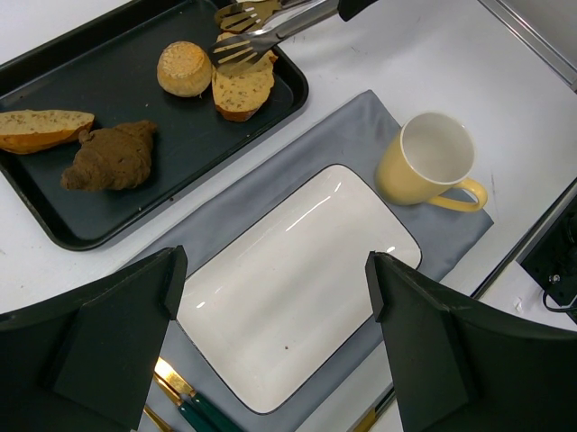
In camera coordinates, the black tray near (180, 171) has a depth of 0.41 m.
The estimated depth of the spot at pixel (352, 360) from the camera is 0.38 m.
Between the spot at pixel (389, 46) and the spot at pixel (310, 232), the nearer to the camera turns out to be the spot at pixel (310, 232).
